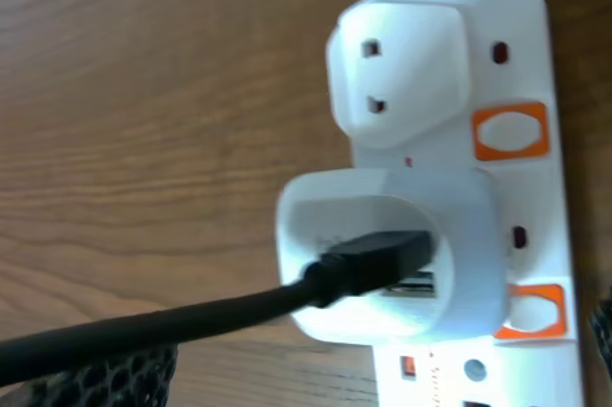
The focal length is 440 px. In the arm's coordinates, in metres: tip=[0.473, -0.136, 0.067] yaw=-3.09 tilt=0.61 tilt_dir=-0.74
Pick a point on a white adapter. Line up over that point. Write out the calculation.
White adapter: at (472, 262)
Going straight down, the gripper lands at: (395, 317)
Gap right in the picture ~ 0.019 m
Gap up in the picture ~ 0.015 m
Picture right, in the arm's axes = (cos(yaw), sin(yaw)) = (cos(-3.09), sin(-3.09)) = (-0.999, -0.052)
Picture up, in the arm's axes = (-sin(yaw), cos(yaw)) = (0.052, -0.999)
Move = gap right * picture right + gap up * picture up = 0.019 * (-0.999, -0.052) + 0.015 * (0.052, -0.999) = (-0.018, -0.016) m
New position = tip + move = (0.473, -0.136) + (-0.018, -0.016) = (0.455, -0.152) m
Length of the move = sqrt((-0.018)**2 + (-0.016)**2) = 0.024 m
Lined up to begin with (within 0.02 m)? 0.024 >= 0.02, so no
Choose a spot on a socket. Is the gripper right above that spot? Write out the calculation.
Socket: at (531, 210)
Going straight down, the gripper lands at: (395, 317)
Gap right in the picture ~ 0.028 m
Gap up in the picture ~ 0.026 m
Picture right, in the arm's axes = (cos(yaw), sin(yaw)) = (cos(-3.09), sin(-3.09)) = (-0.999, -0.052)
Picture up, in the arm's axes = (-sin(yaw), cos(yaw)) = (0.052, -0.999)
Move = gap right * picture right + gap up * picture up = 0.028 * (-0.999, -0.052) + 0.026 * (0.052, -0.999) = (-0.027, -0.027) m
New position = tip + move = (0.473, -0.136) + (-0.027, -0.027) = (0.446, -0.163) m
Length of the move = sqrt((-0.027)**2 + (-0.027)**2) = 0.038 m
Lined up (within 0.02 m)? 0.038 >= 0.02, so no
